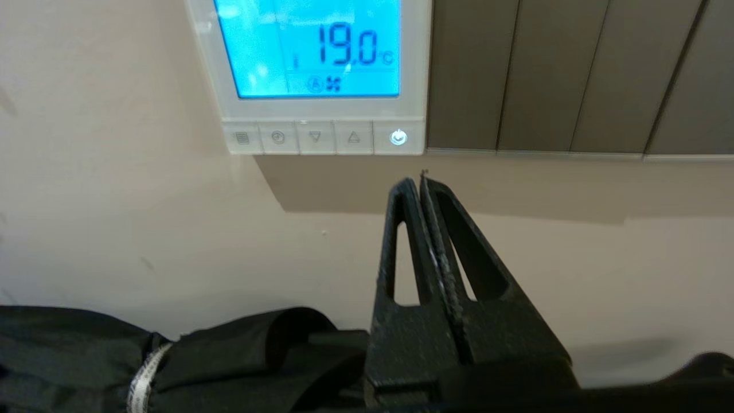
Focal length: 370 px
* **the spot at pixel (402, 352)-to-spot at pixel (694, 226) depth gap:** 10.9 cm
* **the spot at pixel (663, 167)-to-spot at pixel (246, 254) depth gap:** 6.0 cm
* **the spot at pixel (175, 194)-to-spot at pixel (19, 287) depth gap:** 6.0 cm
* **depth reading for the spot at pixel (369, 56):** 13.4 cm
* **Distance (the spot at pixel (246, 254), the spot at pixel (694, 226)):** 24.3 cm
